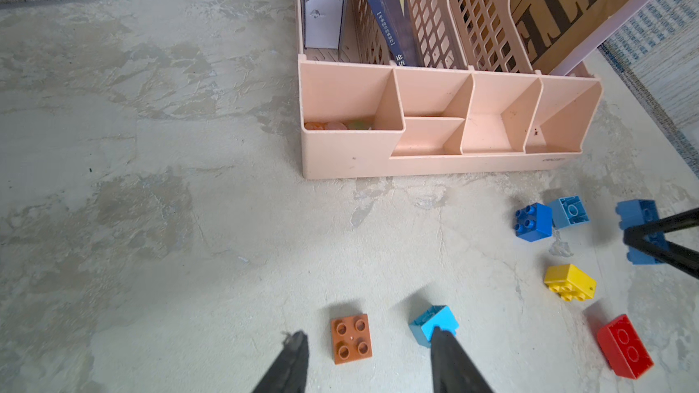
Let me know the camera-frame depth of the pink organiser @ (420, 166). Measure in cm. 28.7 centimeters
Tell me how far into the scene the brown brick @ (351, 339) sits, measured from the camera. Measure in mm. 227 millimeters
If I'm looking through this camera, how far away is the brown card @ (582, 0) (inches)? 10.4 inches
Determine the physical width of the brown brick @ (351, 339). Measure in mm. 31 millimeters
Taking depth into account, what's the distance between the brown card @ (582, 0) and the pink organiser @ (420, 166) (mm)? 215 millimeters
